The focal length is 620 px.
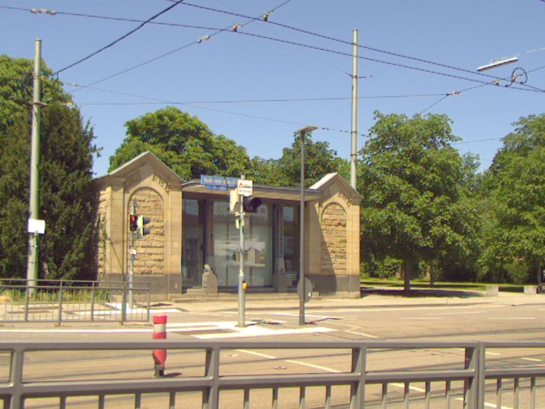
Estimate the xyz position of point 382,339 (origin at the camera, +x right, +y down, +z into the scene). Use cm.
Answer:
(207, 248, 1182)

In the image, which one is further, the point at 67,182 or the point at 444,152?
the point at 444,152

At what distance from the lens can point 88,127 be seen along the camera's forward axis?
2344cm

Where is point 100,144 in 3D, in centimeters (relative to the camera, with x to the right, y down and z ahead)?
(-651, -217, 2302)

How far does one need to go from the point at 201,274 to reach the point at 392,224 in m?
10.9

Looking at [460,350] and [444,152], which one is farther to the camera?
[444,152]

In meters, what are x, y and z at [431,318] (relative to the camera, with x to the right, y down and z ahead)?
(4.05, 2.82, 16.14)

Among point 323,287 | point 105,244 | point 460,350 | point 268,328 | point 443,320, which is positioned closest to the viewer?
point 460,350

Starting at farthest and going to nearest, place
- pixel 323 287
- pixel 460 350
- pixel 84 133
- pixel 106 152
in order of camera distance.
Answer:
pixel 106 152 > pixel 323 287 > pixel 84 133 > pixel 460 350

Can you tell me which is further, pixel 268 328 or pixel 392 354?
pixel 268 328

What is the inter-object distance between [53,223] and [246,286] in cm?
818

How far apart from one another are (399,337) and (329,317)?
3.62 meters

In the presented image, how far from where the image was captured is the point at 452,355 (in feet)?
32.5

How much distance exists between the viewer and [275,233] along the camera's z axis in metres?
26.3

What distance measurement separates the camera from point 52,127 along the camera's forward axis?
22.4 m

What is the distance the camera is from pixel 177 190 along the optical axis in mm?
23549

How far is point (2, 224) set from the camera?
20751 mm

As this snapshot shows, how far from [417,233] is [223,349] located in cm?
2197

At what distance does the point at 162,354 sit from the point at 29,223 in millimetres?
13421

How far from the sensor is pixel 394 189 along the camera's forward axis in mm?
31304

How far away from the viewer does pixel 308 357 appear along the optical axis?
372 inches

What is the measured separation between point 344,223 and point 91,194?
11457 mm

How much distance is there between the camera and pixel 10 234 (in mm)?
23114
